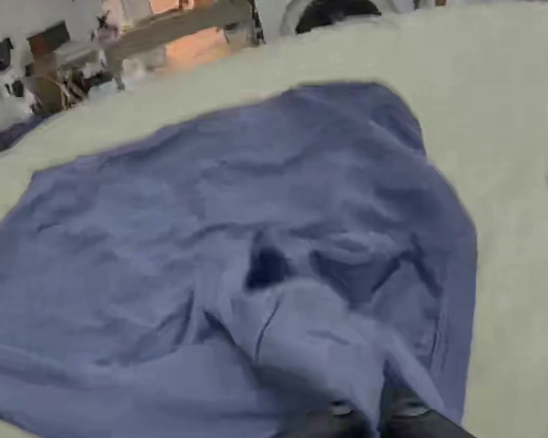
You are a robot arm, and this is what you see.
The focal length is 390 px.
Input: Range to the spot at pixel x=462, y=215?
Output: Relative to the camera, the spot at pixel x=462, y=215 sits at a depth of 20.6 cm.
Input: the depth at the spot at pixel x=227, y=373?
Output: The estimated depth of the spot at pixel x=227, y=373 from the camera is 16.0 cm.
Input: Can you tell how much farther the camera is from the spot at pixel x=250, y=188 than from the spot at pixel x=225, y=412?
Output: The difference in camera distance, the spot at pixel x=250, y=188 minus the spot at pixel x=225, y=412, is 17.2 cm.
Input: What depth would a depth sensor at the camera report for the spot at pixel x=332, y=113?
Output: In this image, the depth of the spot at pixel x=332, y=113 is roughly 32.7 cm.
